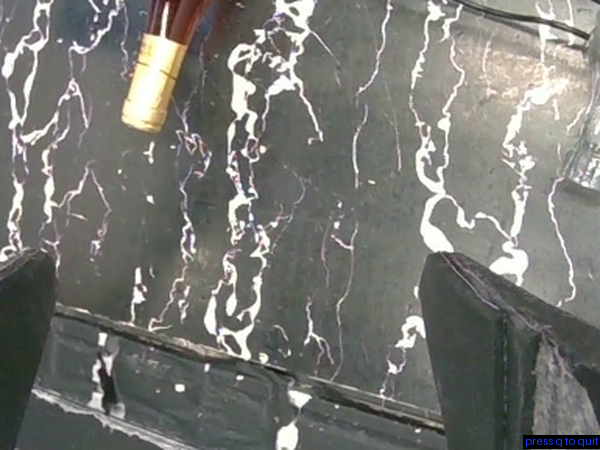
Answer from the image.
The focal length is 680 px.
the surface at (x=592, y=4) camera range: 37.7 cm
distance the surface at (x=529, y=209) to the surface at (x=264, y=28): 20.9 cm
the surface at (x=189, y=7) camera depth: 42.4 cm
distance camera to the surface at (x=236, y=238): 47.1 cm
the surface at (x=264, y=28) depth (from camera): 45.4 cm
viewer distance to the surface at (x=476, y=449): 11.8 cm
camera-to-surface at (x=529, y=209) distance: 39.7 cm
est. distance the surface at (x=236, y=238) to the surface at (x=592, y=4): 26.5 cm
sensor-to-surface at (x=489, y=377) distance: 11.1 cm
